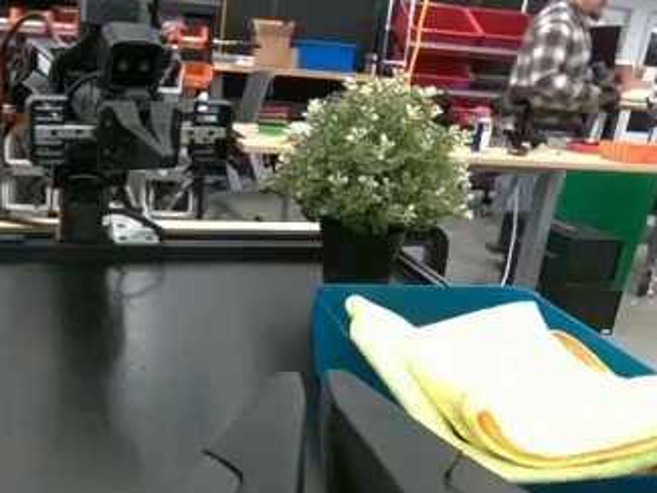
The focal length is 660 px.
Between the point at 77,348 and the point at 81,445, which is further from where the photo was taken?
the point at 77,348

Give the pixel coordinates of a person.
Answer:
(583, 41)

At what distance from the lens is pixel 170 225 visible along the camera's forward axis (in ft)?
2.59

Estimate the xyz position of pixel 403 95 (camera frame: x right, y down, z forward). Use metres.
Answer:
(0.065, -0.135, 0.616)

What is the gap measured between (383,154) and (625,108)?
10.934 feet

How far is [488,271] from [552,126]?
28.30 inches

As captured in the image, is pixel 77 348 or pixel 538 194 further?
pixel 538 194

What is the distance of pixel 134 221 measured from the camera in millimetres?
754

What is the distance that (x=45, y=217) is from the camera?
753mm

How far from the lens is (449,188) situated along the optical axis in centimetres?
62.2

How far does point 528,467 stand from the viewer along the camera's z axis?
298mm

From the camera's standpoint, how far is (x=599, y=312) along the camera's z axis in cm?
308.5

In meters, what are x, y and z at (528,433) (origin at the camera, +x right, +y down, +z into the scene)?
(0.090, 0.085, 0.306)

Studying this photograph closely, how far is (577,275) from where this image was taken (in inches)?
118.40

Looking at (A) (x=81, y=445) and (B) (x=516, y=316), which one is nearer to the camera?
(A) (x=81, y=445)

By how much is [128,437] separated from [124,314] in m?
0.19

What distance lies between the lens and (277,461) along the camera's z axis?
71 millimetres

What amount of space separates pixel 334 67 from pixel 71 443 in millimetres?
3420
